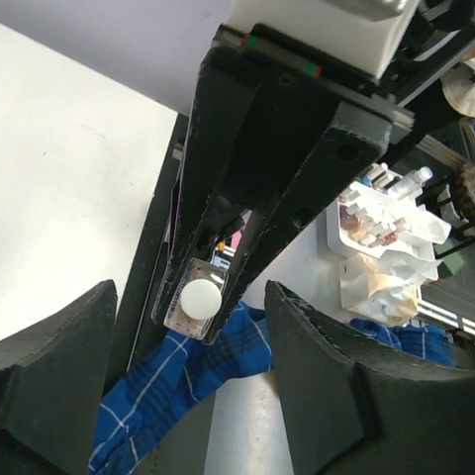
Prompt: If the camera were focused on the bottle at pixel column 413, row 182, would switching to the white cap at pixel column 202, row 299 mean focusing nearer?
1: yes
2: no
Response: 1

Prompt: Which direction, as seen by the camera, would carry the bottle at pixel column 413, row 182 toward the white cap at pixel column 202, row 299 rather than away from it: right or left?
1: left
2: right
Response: 1

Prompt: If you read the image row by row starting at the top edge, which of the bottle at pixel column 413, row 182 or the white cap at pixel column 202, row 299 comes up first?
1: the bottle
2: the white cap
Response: 1

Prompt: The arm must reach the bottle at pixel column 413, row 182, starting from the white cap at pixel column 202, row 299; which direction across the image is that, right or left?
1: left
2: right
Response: 2

